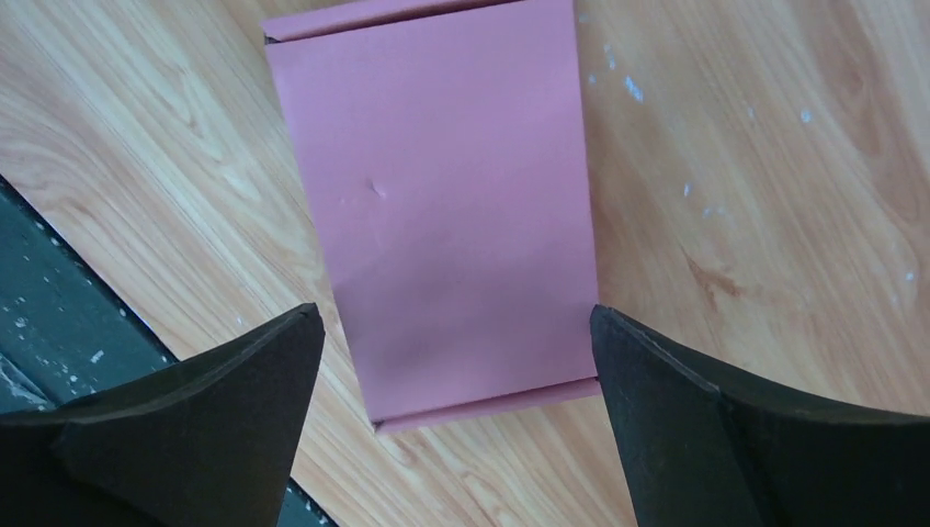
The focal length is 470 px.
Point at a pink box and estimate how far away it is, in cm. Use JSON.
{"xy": [431, 87], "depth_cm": 12.5}
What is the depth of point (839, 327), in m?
0.168
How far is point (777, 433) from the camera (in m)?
0.061
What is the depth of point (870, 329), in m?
0.167
